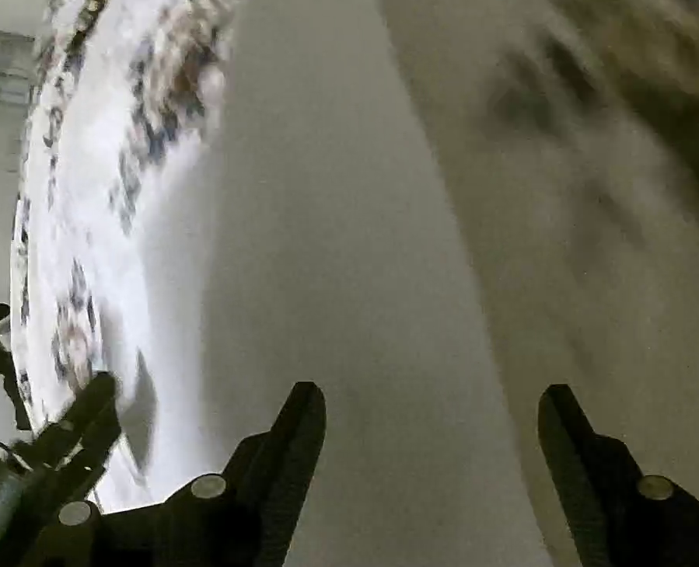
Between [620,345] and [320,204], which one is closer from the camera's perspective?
[620,345]

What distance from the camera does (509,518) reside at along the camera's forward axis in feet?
0.496

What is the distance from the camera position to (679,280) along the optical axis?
11.5 centimetres

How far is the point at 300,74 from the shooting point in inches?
9.14

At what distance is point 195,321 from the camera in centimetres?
29.2

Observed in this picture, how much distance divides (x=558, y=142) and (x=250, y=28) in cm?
21.7

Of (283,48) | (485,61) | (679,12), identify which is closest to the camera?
(679,12)

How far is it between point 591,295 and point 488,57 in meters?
0.096

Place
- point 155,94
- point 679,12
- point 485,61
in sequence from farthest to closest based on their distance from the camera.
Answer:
1. point 155,94
2. point 485,61
3. point 679,12

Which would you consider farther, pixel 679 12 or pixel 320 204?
pixel 320 204

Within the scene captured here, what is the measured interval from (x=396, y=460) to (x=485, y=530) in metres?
0.047

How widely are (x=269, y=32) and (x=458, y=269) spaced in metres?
0.190

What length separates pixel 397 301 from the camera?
184 millimetres

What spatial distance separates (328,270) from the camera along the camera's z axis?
0.212 metres

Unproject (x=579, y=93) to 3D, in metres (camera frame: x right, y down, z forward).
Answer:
(0.074, -0.063, 0.135)

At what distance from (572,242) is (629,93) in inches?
2.08

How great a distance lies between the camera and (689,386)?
0.112 metres

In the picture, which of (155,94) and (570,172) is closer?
(570,172)

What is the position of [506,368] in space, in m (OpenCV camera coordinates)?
(0.052, 0.029, 0.153)

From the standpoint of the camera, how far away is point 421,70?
180 mm

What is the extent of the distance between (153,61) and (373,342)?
33.6cm

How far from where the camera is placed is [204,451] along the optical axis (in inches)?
11.42

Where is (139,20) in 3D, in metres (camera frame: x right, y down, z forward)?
(-0.232, -0.267, 0.413)
